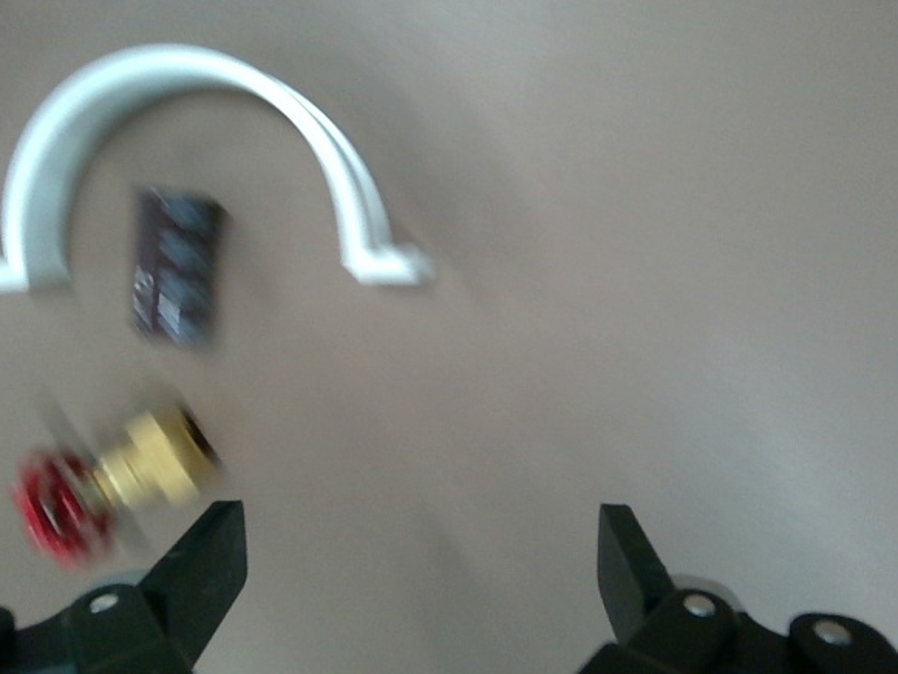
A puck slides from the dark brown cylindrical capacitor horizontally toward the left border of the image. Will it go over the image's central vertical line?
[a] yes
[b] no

b

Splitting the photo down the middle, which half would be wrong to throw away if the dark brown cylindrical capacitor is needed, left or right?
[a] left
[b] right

a

